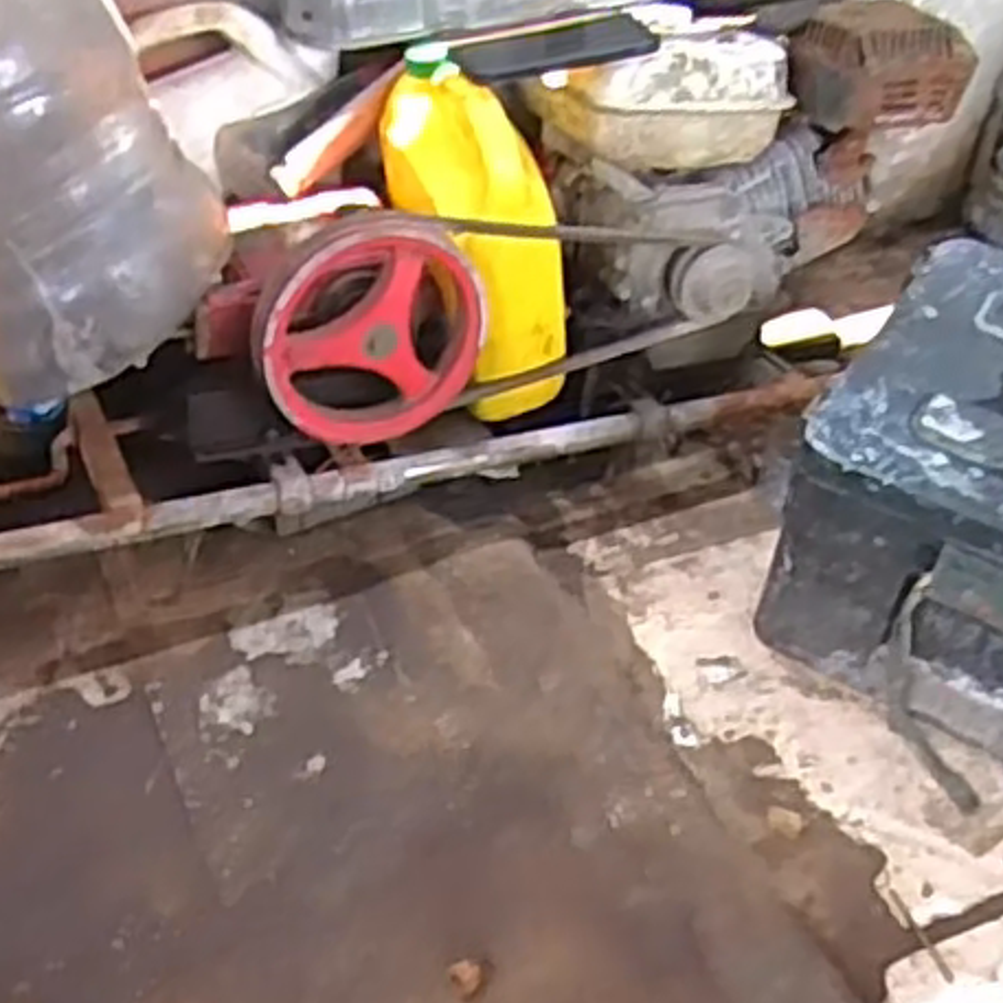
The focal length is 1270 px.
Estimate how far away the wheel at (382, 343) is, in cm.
104.2
